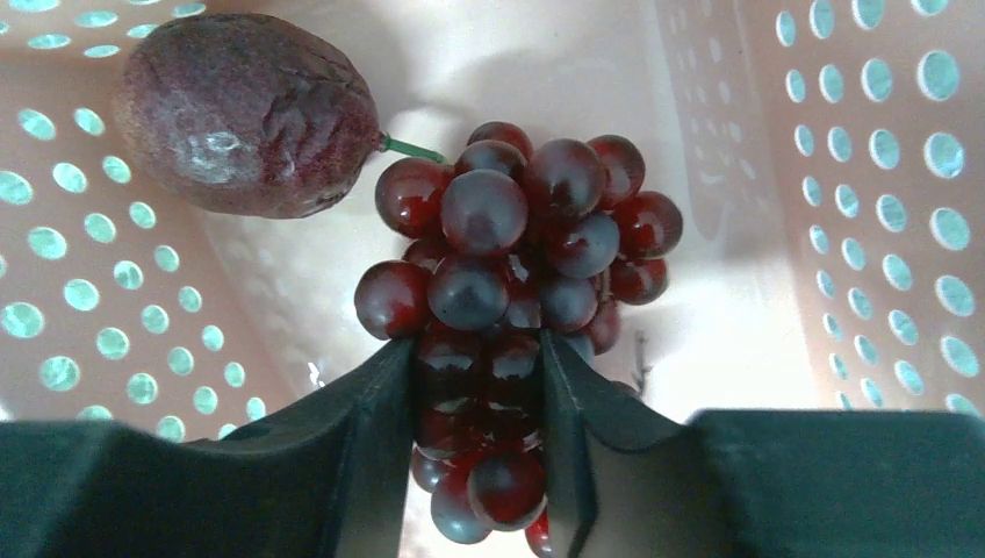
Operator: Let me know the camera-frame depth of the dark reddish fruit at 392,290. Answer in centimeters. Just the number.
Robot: 12.1
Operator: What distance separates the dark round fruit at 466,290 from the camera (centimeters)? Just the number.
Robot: 11.5
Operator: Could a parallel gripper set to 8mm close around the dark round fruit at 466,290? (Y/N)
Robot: N
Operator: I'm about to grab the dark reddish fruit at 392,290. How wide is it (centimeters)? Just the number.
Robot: 1.8
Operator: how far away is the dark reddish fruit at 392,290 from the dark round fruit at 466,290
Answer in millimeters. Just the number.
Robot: 19
